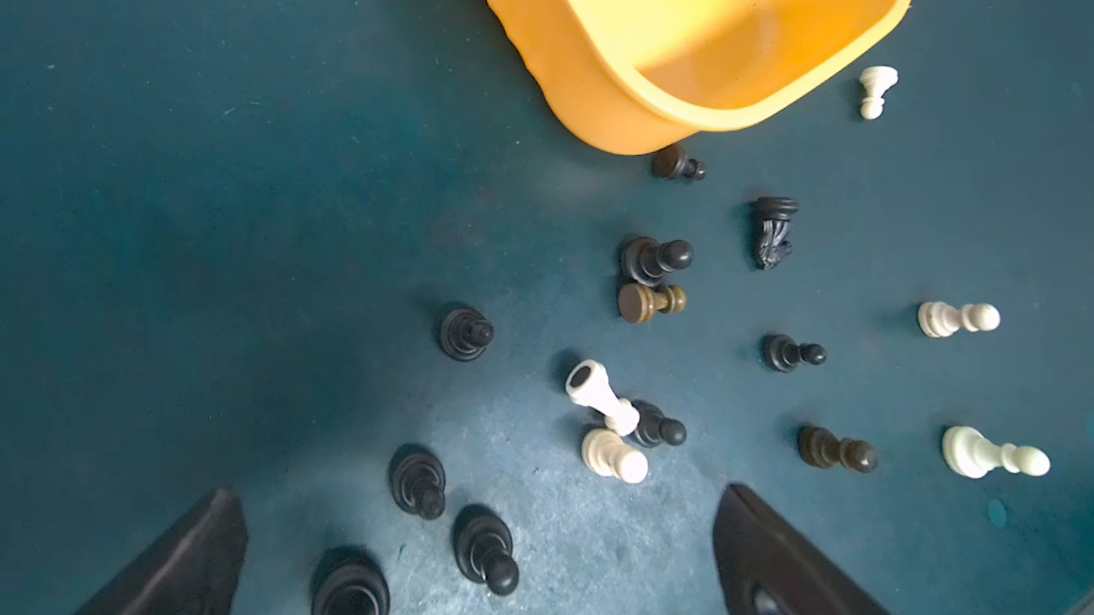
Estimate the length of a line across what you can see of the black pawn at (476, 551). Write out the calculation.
Real span: about 2.0 cm
Endpoints: (455, 556), (513, 545)
Span in the image = sqrt((513 - 455)^2 + (556 - 545)^2) = 59 px
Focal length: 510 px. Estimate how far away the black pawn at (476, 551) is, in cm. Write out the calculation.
Distance = focal length * real span / span in the image = 510 * 2.0 / 59 = 17.3 cm
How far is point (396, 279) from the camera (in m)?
0.195
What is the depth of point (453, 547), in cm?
18.1
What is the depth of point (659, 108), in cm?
16.1
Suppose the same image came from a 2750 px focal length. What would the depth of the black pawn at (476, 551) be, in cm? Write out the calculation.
Distance = focal length * real span / span in the image = 2750 * 2.0 / 59 = 93.2 cm
